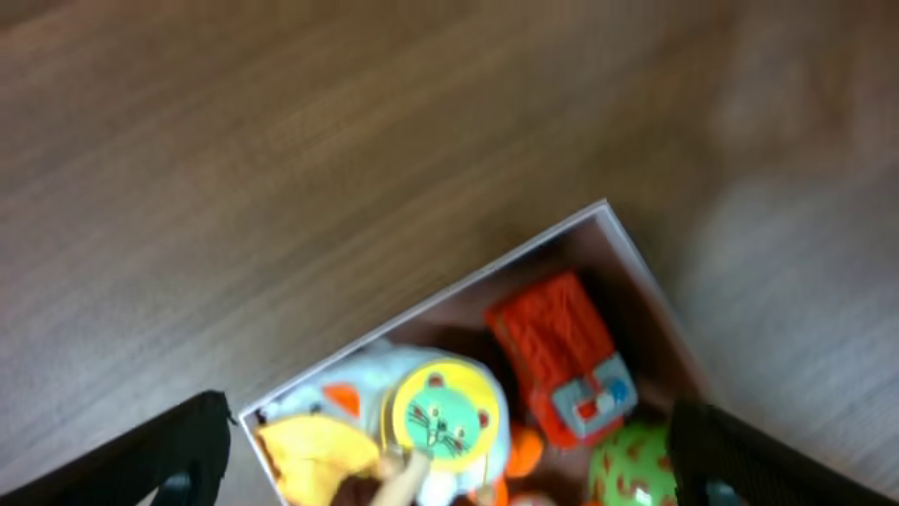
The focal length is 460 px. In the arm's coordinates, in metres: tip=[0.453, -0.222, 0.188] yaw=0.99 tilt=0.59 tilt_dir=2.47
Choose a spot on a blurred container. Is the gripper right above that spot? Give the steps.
Blurred container: pixel (431, 309)
Spot straight below the gripper: (433, 358)
Gap right in the image ≈ 0.000 m
Gap up in the image ≈ 0.023 m
Image right, in the arm's axes = (cos(yaw), sin(yaw)) = (cos(0.99), sin(0.99)) = (0.549, 0.836)
Image up, in the arm's axes = (-sin(yaw), cos(yaw)) = (-0.836, 0.549)
Move = gap right × image right + gap up × image up = 0.000 × (0.549, 0.836) + 0.023 × (-0.836, 0.549) = (-0.019, 0.013) m
Target = tip + move = (0.453, -0.222) + (-0.019, 0.013) = (0.434, -0.209) m
Distance to move = √((-0.019)² + 0.013²) = 0.023 m
Lined up (within 0.02 m)? 0.023 ≥ 0.02, so no
